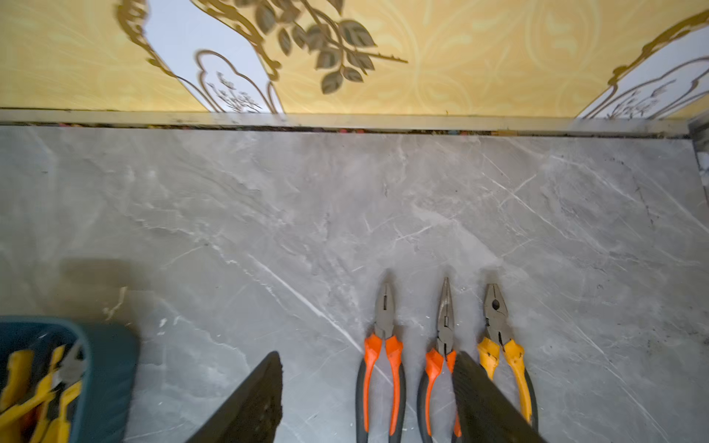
How far off are the gripper fingertips from the orange-handled pliers at <382, 334>? -> Approximately 19.7 cm
